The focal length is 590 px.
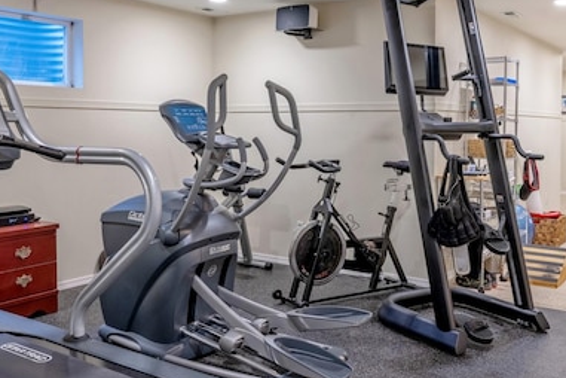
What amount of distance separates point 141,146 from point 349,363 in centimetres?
294

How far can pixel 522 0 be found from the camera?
186 inches

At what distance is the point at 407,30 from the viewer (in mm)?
4642

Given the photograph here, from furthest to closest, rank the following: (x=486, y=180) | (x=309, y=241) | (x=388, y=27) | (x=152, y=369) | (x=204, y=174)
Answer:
(x=486, y=180) > (x=309, y=241) > (x=388, y=27) > (x=204, y=174) > (x=152, y=369)

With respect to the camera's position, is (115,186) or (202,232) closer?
(202,232)

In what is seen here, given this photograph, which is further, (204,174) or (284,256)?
(284,256)

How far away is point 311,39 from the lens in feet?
17.0

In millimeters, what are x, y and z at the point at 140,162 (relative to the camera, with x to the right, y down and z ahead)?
(-492, -94, 2088)

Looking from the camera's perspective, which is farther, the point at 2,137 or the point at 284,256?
the point at 284,256

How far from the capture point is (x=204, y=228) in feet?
10.4

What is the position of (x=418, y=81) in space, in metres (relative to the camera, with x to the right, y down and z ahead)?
(0.98, -0.78, 4.12)

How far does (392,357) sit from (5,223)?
8.47ft

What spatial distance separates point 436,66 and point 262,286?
2.16m

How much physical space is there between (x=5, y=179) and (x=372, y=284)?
2759 millimetres

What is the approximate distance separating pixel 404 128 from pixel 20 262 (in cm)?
258

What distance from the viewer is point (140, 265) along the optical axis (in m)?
3.15

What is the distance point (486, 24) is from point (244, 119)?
8.21 feet

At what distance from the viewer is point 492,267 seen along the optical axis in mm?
4641

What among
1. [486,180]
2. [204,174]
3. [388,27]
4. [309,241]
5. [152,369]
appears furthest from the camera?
[486,180]

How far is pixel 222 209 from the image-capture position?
339 cm

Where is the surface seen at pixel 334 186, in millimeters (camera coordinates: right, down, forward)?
(389, -19, 4343)

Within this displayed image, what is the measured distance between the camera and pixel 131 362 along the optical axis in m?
2.25

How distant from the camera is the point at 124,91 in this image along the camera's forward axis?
200 inches
